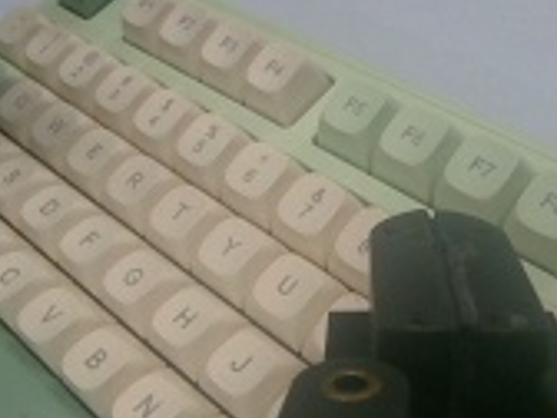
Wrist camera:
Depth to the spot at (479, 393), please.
0.073 meters.
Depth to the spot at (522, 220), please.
0.145 meters.
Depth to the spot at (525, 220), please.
0.144 meters.
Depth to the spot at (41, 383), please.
0.164 meters.
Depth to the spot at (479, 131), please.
0.173 meters.
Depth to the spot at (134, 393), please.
0.153 meters.
